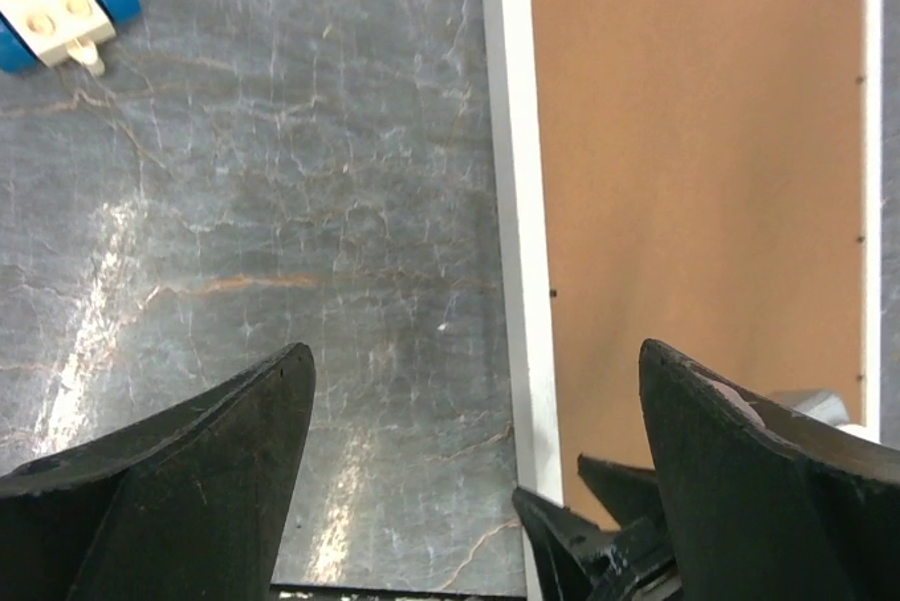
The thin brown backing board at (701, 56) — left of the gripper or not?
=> nope
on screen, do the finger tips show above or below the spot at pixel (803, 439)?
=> above
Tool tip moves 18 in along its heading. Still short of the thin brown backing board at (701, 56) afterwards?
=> nope
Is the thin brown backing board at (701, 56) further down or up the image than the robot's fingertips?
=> up
